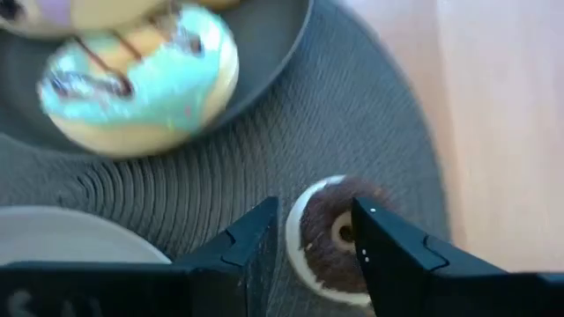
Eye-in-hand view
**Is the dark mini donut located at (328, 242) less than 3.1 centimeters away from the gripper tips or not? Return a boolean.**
true

